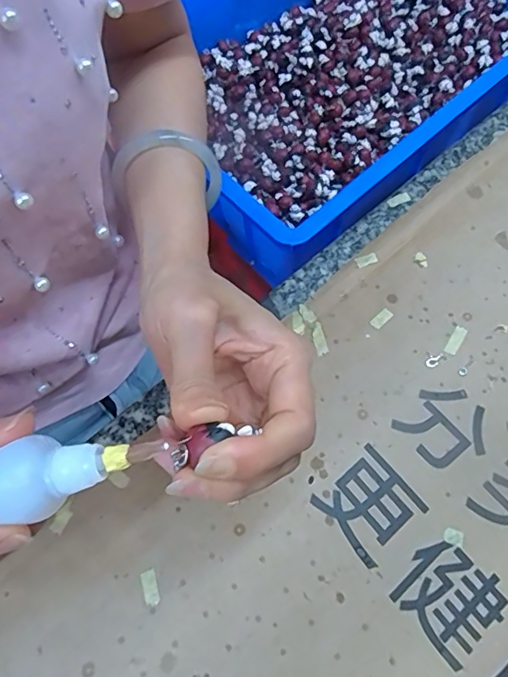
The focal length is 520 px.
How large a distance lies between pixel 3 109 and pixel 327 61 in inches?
25.56

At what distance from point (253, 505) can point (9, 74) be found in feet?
0.807

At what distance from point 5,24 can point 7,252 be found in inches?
3.91

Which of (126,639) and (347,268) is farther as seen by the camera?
(347,268)

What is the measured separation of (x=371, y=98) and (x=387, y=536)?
63.2 centimetres

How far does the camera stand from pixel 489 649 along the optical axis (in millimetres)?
279

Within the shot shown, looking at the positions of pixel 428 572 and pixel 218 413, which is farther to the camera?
pixel 428 572

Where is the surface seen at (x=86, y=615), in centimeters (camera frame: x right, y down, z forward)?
(-8.9, 14.7, 29.4)

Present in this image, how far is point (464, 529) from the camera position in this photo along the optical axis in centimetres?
29.9

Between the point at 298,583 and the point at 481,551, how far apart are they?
0.339 feet

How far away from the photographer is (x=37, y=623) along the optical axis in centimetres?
29.3

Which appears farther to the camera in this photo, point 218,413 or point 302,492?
point 302,492

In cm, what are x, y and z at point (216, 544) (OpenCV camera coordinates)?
(-2.0, 11.4, 30.2)

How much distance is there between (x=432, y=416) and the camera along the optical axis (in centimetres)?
32.3

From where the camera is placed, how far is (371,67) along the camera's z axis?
0.742m

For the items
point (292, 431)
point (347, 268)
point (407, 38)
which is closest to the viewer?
point (292, 431)

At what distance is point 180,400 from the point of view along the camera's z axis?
0.205m

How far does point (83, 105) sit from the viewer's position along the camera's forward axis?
232 mm

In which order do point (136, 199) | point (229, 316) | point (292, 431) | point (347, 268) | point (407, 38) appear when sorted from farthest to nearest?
point (407, 38) → point (347, 268) → point (136, 199) → point (229, 316) → point (292, 431)

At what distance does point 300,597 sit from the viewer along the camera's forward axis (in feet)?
0.957

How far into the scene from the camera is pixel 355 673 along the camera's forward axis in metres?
0.278

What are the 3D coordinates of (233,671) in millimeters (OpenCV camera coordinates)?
(-10, 170, 281)

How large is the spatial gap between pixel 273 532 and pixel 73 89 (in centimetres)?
24.9
